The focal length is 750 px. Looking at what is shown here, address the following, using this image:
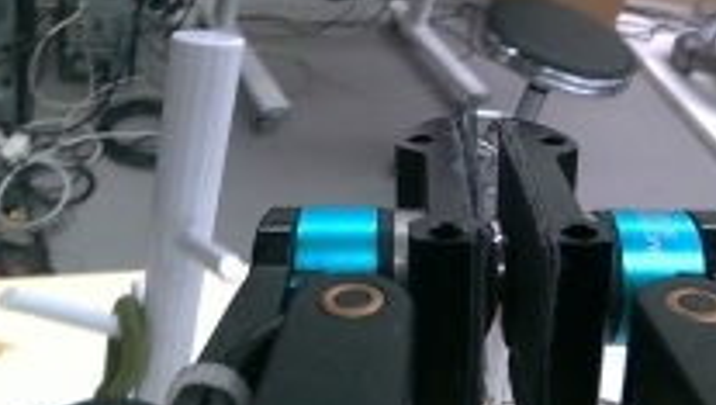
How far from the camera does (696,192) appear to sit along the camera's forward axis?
2.00 meters

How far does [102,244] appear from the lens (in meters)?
1.37

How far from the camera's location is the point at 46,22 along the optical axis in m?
1.62

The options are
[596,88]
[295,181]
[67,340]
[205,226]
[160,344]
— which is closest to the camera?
[205,226]

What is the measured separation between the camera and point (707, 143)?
2.21 m

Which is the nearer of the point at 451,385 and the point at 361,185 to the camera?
the point at 451,385

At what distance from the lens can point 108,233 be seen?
1392mm

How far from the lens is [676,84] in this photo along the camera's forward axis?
2414 millimetres

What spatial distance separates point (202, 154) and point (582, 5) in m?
2.33

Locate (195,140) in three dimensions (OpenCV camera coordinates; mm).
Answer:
(-47, -18, 221)

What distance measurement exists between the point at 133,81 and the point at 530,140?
173.5 centimetres

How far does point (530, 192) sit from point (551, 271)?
1.3 centimetres

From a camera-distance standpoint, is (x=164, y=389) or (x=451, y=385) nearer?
(x=451, y=385)

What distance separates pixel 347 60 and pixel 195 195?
188.1 centimetres

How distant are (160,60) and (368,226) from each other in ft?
6.02

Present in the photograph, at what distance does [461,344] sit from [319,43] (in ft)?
6.81

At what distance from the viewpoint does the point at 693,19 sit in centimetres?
300.5

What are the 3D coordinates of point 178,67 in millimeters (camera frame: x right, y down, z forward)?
(-49, -38, 209)

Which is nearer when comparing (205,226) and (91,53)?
(205,226)

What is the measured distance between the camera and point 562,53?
1367 mm

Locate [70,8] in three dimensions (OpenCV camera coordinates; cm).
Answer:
(-60.1, -40.9, 159.3)

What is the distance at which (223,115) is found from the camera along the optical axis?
220 mm

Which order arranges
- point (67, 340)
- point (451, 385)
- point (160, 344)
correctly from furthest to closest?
point (67, 340) → point (160, 344) → point (451, 385)
